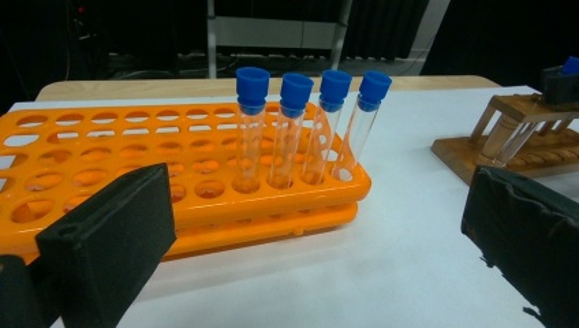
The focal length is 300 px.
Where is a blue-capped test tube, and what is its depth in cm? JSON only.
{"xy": [377, 81], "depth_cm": 16.5}
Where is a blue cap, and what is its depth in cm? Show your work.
Location: (251, 77)
Endpoints: (253, 67), (253, 114)
Apparent span = 114 - 67 = 47 px
True span ≈ 2.3 cm
Distance from the camera = focal length · true span / apparent span = 300 · 2.3 / 47 = 14.7 cm
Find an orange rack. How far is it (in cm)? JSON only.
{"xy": [71, 146], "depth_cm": 19.4}
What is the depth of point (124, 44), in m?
1.667
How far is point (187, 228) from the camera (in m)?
0.182
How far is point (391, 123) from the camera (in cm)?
38.2
